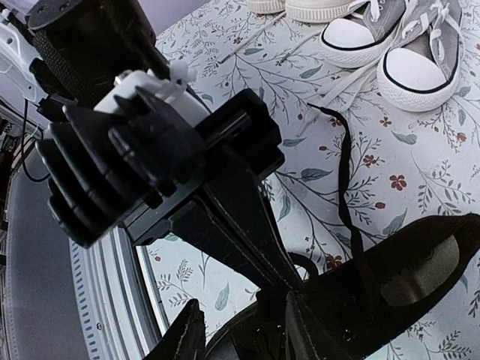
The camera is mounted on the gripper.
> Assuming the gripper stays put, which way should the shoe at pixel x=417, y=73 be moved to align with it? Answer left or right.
Left.
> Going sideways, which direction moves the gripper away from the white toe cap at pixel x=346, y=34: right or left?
Left.
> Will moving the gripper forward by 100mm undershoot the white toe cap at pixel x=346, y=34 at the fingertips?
Yes.
